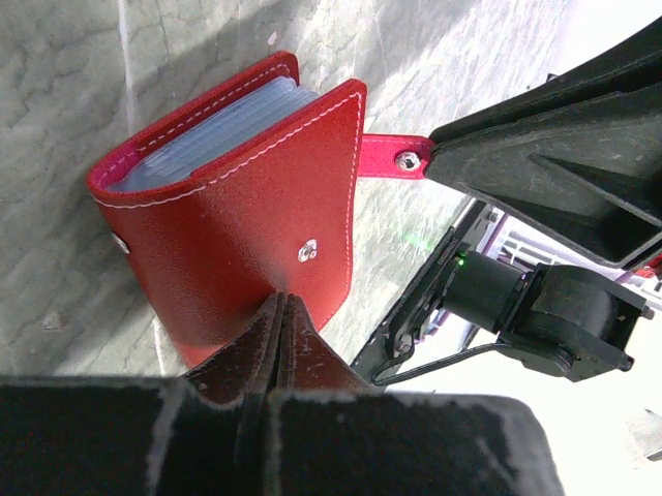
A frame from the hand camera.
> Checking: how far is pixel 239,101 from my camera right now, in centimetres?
Maybe 12.3 cm.
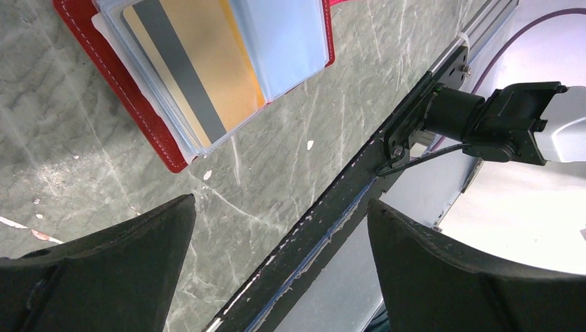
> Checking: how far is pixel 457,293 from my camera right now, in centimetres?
Maybe 6.8 cm.
